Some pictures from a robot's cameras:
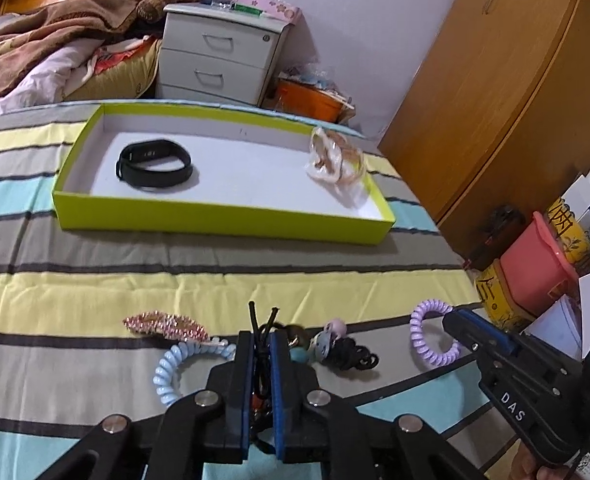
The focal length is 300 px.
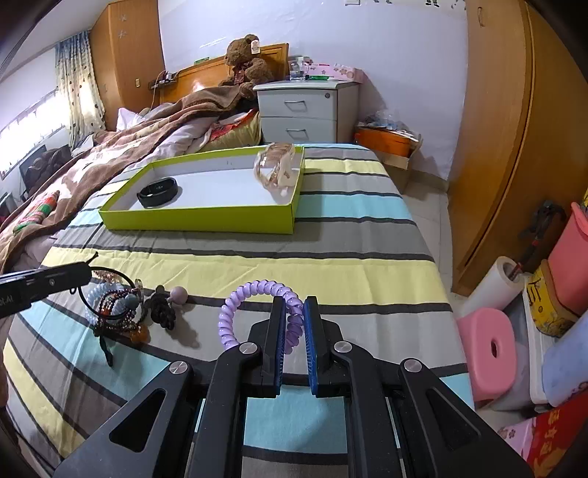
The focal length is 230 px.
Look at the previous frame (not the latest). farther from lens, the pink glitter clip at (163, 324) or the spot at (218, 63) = The spot at (218, 63).
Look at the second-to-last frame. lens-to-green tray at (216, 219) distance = 20.1 centimetres.
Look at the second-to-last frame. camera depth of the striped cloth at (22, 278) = 13.0 centimetres.
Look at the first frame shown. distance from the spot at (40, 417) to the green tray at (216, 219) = 17.0 centimetres.
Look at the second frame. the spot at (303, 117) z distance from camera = 88.6 centimetres.
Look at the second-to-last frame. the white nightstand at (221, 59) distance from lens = 83.7 centimetres.
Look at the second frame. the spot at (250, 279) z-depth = 17.9 centimetres.
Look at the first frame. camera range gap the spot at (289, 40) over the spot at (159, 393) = 101.8 centimetres.
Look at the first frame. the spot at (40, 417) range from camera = 8.9 centimetres.
